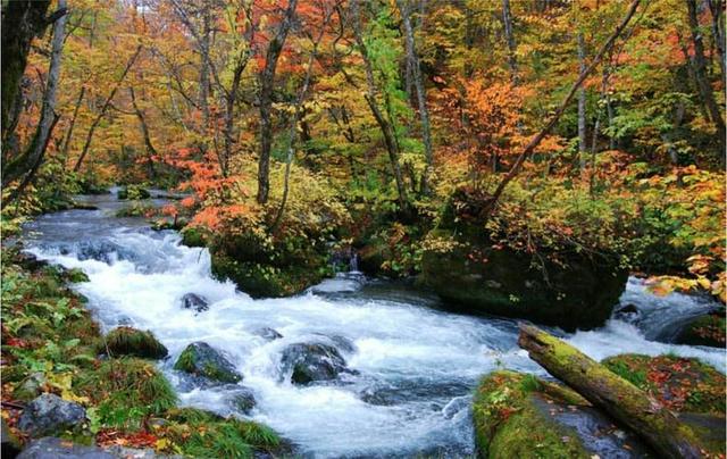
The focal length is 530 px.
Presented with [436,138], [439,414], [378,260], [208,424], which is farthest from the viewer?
[436,138]

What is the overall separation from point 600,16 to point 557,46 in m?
6.67

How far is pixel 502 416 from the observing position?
597 centimetres

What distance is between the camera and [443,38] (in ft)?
69.2

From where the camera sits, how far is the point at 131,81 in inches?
852

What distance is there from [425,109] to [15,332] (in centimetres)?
1166

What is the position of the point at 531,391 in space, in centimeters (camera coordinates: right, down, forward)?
(199, 192, 625)

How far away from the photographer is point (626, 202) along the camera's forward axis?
11.2 meters

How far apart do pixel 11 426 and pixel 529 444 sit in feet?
15.1

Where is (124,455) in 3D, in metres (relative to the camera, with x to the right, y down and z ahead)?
(-1.86, 1.75, 4.09)

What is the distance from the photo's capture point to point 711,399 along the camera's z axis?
6699mm

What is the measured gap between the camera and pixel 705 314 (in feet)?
34.8

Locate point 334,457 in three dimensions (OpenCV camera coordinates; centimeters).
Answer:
(-33, 258, 596)

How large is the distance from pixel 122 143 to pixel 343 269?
20.4 m

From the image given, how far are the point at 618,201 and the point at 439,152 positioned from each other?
21.5ft

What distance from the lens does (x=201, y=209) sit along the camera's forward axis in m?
13.2

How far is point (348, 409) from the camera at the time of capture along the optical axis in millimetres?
7094

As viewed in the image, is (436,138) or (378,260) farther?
(436,138)

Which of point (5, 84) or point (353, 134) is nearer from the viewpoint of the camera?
point (5, 84)

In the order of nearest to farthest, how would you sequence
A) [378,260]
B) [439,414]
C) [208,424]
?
[208,424] < [439,414] < [378,260]

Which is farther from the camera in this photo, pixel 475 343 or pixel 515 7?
pixel 515 7

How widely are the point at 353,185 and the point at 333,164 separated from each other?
7.89 feet

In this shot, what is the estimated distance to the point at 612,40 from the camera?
8477 millimetres
